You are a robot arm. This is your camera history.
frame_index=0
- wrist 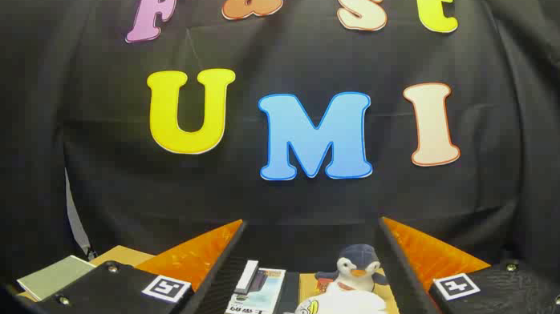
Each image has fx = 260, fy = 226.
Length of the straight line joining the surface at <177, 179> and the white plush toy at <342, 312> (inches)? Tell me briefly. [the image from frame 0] Somewhere around 26.7 in.
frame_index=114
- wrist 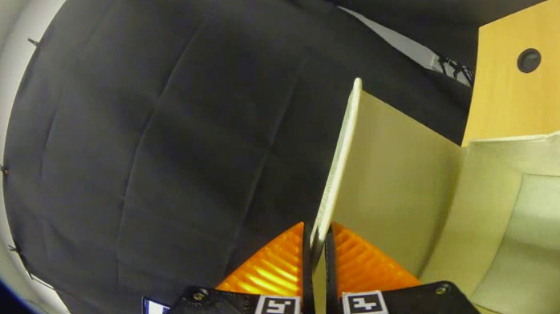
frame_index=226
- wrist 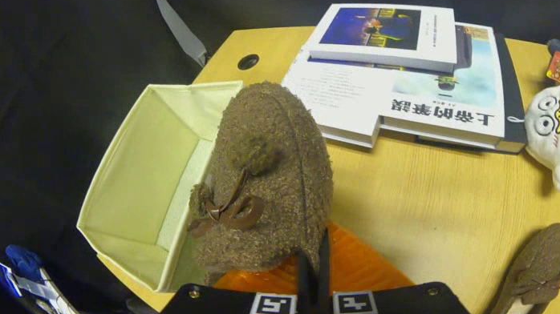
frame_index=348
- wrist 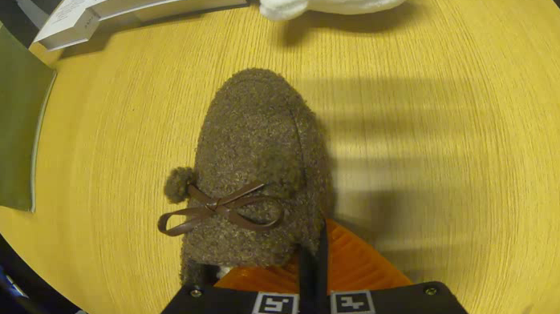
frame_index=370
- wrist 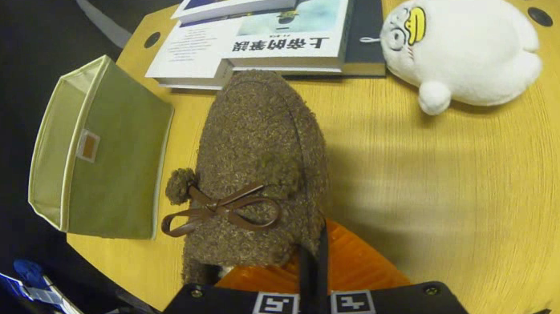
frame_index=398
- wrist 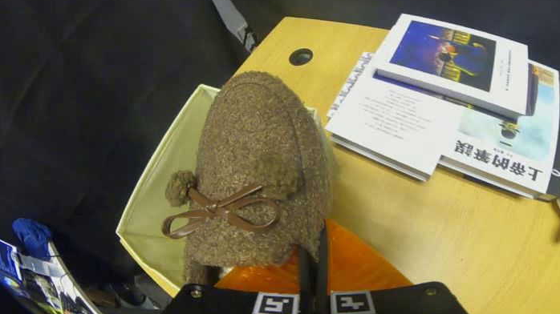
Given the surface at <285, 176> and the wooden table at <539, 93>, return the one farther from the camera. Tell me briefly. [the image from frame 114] It would be the surface at <285, 176>.
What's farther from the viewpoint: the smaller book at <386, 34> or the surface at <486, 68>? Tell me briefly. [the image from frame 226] The smaller book at <386, 34>, by depth.
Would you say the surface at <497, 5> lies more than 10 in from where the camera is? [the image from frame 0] Yes
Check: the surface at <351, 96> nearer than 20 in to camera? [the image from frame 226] Yes
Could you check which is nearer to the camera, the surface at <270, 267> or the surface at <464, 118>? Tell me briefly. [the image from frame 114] I'd say the surface at <270, 267>.
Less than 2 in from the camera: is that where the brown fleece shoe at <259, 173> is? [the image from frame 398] No
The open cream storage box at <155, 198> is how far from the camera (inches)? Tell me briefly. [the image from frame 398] Roughly 13.7 in from the viewpoint.
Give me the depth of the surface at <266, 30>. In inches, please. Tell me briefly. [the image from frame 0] 32.0 in from the camera.
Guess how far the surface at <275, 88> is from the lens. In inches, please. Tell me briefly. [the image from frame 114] Its depth is about 27.8 in.
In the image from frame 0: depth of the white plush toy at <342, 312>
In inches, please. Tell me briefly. Its depth is about 16.6 in.
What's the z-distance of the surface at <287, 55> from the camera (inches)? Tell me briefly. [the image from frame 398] Looks like 22.7 in.
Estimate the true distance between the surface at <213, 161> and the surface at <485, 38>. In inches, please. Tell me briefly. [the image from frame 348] It comes to 11.4 in.
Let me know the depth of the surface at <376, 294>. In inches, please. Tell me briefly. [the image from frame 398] Somewhere near 2.8 in.
